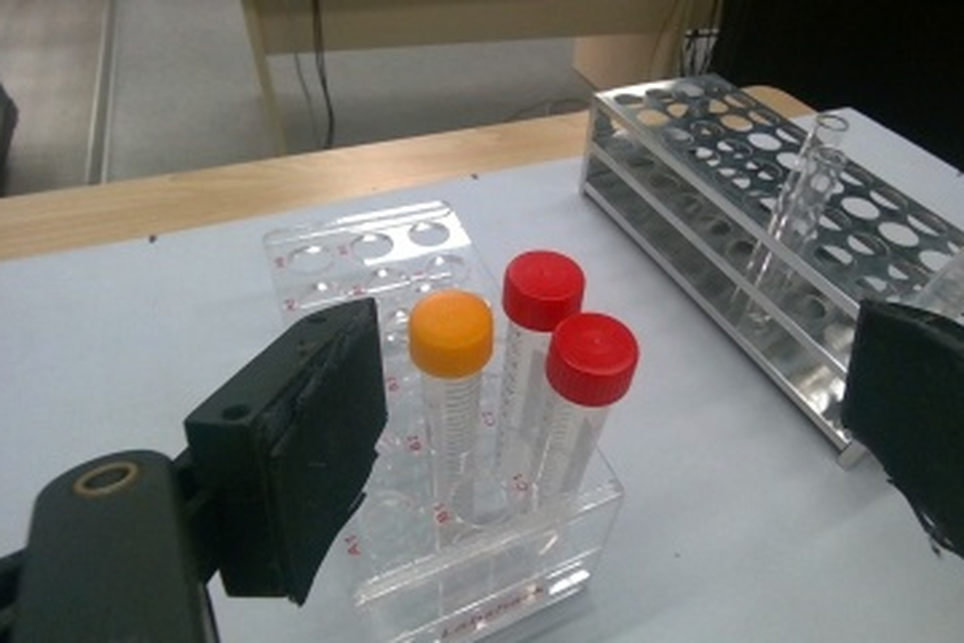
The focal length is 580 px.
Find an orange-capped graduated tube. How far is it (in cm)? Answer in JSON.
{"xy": [448, 320], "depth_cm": 14.1}
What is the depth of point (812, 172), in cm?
24.8
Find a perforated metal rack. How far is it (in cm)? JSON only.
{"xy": [694, 148], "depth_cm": 31.9}
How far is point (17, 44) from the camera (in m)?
2.02
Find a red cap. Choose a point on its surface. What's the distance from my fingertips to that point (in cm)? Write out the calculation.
Where the fingertips would meet: pixel (607, 354), depth ≈ 11.2 cm
Red cap: pixel (590, 360), depth ≈ 12.9 cm
Forward = object depth - fingertip depth = 12.9 - 11.2 = 1.7 cm
Right of the fingertips ≈ -0.2 cm
Down from the fingertips ≈ 0.2 cm
Straight-line distance = sqrt(forward^2 + right^2 + down^2) = sqrt(1.7^2 + (-0.2)^2 + 0.2^2) = 1.7 cm
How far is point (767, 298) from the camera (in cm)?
28.1
